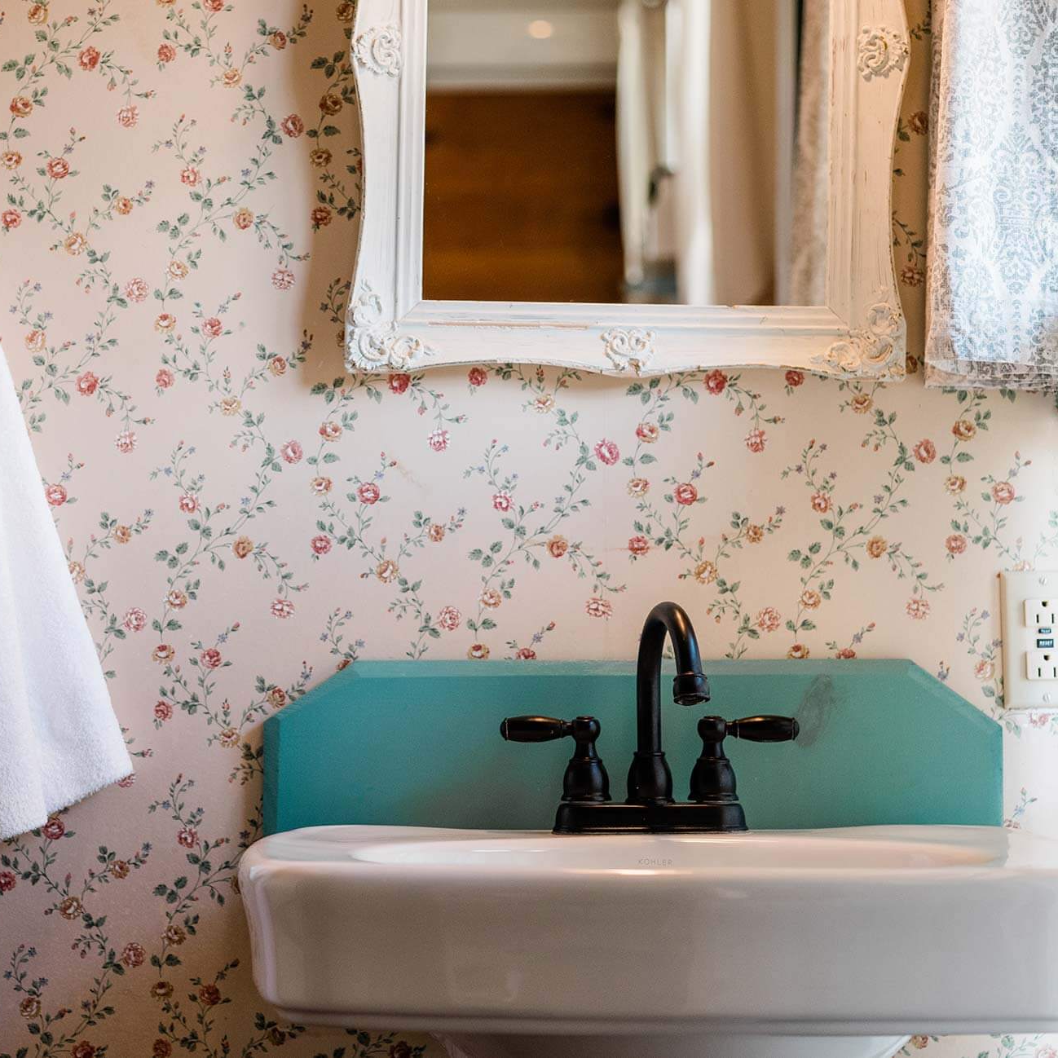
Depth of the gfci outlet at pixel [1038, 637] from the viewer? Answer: 1.54m from the camera.
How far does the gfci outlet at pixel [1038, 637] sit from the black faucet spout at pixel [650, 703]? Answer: Best guess: 0.37m.
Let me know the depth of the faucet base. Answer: Its depth is about 1.40m.
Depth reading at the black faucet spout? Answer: It's about 1.42m away.
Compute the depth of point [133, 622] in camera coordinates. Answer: Looks like 1.56m.
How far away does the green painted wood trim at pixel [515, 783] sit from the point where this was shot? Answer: Roughly 1.52m from the viewpoint.
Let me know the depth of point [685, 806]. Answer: The camera is 1.40m from point [685, 806].
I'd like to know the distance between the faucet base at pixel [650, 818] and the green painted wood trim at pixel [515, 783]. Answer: Roughly 0.15m.
